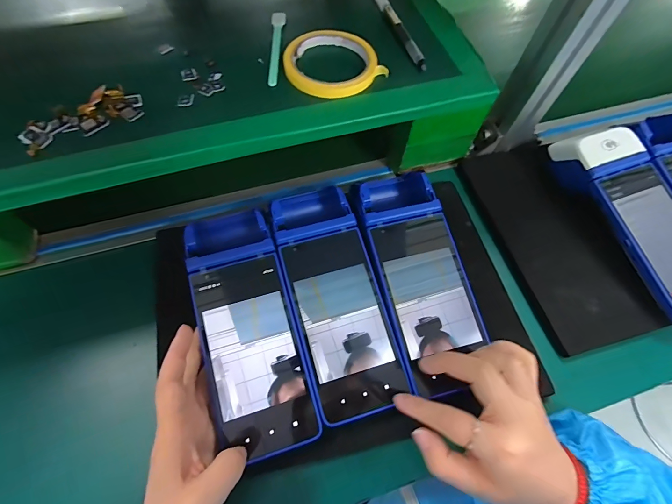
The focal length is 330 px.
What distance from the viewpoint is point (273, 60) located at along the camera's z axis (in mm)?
340

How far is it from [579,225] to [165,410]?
0.434m

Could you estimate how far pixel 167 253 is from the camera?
0.359 m

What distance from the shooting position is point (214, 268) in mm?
298

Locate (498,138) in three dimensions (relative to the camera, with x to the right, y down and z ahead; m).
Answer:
(0.199, -0.139, 0.411)

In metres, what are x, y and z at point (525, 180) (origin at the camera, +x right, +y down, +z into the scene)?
(0.225, -0.085, 0.399)

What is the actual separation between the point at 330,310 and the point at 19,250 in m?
0.312

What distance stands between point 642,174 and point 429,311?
291mm

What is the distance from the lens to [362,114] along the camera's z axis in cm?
34.6

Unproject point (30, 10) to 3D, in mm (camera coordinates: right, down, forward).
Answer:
(-320, -251, 350)

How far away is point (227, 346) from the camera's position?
0.279 m

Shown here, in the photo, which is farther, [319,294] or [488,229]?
[488,229]

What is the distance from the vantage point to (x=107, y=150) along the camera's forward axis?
11.31 inches

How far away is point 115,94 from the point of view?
306 mm

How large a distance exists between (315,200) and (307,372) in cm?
17.8

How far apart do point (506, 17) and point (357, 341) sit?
26.02 inches

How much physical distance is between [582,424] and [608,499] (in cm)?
5.3

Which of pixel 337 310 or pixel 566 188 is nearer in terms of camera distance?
pixel 337 310

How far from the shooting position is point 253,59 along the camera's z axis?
341 millimetres

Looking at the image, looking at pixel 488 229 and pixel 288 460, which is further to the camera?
pixel 488 229

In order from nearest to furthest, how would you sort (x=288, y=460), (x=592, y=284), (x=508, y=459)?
(x=508, y=459)
(x=288, y=460)
(x=592, y=284)

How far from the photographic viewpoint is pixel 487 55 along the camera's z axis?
26.27 inches

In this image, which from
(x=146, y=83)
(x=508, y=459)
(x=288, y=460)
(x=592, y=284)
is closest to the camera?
(x=508, y=459)
